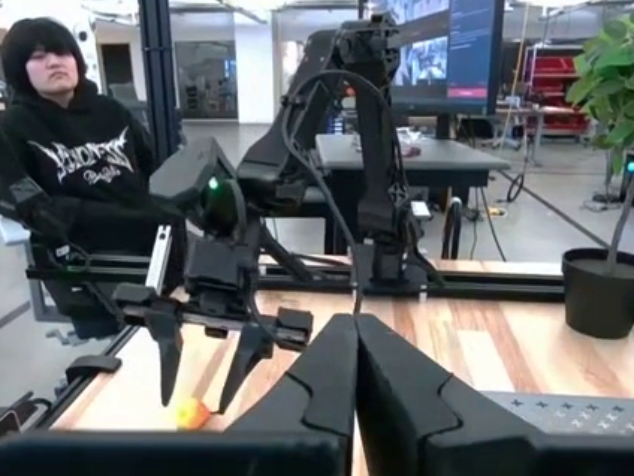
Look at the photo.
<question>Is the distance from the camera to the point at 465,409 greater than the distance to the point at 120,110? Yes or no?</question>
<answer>No.</answer>
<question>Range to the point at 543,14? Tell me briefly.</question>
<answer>4.80 m from the camera.</answer>
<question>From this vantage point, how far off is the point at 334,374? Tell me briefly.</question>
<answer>It's roughly 0.07 m from the lens.</answer>
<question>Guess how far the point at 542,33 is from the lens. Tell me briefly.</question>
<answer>4.86 m.</answer>
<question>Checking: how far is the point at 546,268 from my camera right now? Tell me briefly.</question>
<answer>Estimated at 0.88 m.</answer>
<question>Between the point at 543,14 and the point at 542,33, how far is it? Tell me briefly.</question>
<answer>Around 0.17 m.</answer>
